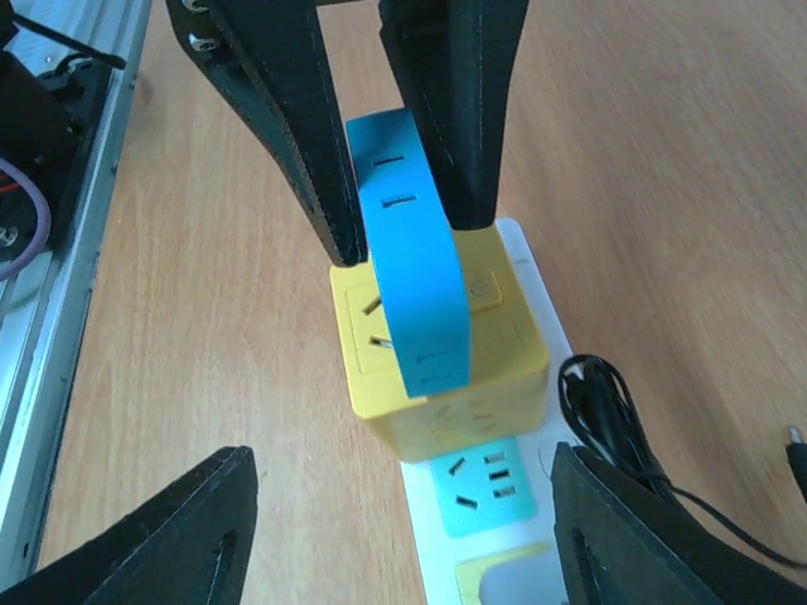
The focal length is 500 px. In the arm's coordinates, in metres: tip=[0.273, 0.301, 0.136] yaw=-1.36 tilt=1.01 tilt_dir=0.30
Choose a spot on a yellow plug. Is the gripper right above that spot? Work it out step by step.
Yellow plug: at (502, 403)
Going straight down, the gripper lands at: (444, 532)
Offset right in the image ≈ 0.023 m
Offset up in the image ≈ 0.031 m
Image right, in the arm's axes = (cos(yaw), sin(yaw)) = (cos(-1.36), sin(-1.36)) = (0.209, -0.978)
Image up, in the arm's axes = (-sin(yaw), cos(yaw)) = (0.978, 0.209)
Move = offset right × image right + offset up × image up = 0.023 × (0.209, -0.978) + 0.031 × (0.978, 0.209) = (0.035, -0.016) m
Goal = tip + move = (0.273, 0.301) + (0.035, -0.016) = (0.308, 0.285) m
Distance to move = √(0.035² + (-0.016)²) = 0.038 m
Lined up (within 0.02 m)? 0.038 ≥ 0.02, so no
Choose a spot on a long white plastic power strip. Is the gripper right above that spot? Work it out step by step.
Long white plastic power strip: at (441, 551)
Going straight down, the gripper lands at: (444, 532)
Offset right in the image ≈ -0.001 m
Offset up in the image ≈ -0.006 m
Image right, in the arm's axes = (cos(yaw), sin(yaw)) = (cos(-1.36), sin(-1.36)) = (0.209, -0.978)
Image up, in the arm's axes = (-sin(yaw), cos(yaw)) = (0.978, 0.209)
Move = offset right × image right + offset up × image up = -0.001 × (0.209, -0.978) + (-0.006) × (0.978, 0.209) = (-0.006, 0.000) m
Goal = tip + move = (0.273, 0.301) + (-0.006, 0.000) = (0.267, 0.301) m
Distance to move = √((-0.006)² + 0.000²) = 0.006 m
Lined up (within 0.02 m)? 0.006 < 0.02, so yes
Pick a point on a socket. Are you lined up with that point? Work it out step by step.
Socket: at (483, 488)
Going straight down, the gripper lands at: (444, 532)
Offset right in the image ≈ 0.015 m
Offset up in the image ≈ 0.014 m
Image right, in the arm's axes = (cos(yaw), sin(yaw)) = (cos(-1.36), sin(-1.36)) = (0.209, -0.978)
Image up, in the arm's axes = (-sin(yaw), cos(yaw)) = (0.978, 0.209)
Move = offset right × image right + offset up × image up = 0.015 × (0.209, -0.978) + 0.014 × (0.978, 0.209) = (0.017, -0.012) m
Goal = tip + move = (0.273, 0.301) + (0.017, -0.012) = (0.290, 0.289) m
Distance to move = √(0.017² + (-0.012)²) = 0.021 m
Lined up (within 0.02 m)? 0.021 ≥ 0.02, so no
